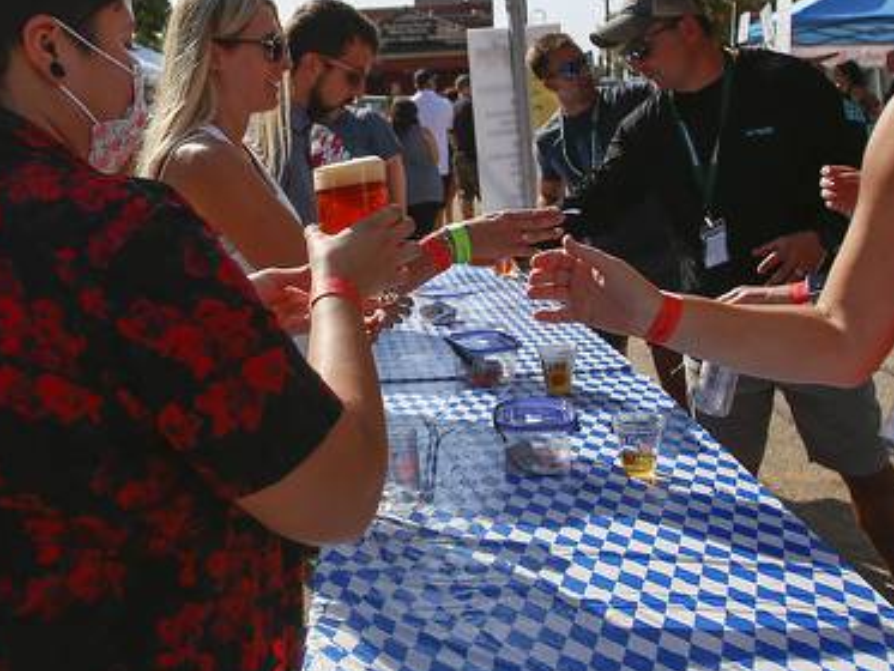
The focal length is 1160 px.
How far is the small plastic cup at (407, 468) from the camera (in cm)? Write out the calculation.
Edges: (412, 416), (408, 509)
Physical span: about 18.5 cm
Apparent span = sqrt((412 - 408)^2 + (509 - 416)^2) = 93 px
Depth = focal length * physical span / apparent span = 1160 * 18.5 / 93 = 230.8 cm
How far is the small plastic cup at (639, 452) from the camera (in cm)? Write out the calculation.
Edges: (639, 412), (639, 480)
Physical span: about 14.1 cm
Apparent span = 480 - 412 = 68 px
Depth = focal length * physical span / apparent span = 1160 * 14.1 / 68 = 240.5 cm
